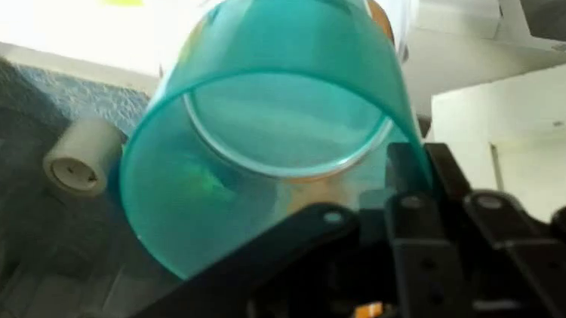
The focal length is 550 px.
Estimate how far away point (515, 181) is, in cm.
38.3
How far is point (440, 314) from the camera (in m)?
0.084
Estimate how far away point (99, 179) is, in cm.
49.5
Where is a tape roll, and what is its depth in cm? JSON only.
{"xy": [81, 160], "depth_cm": 48.0}
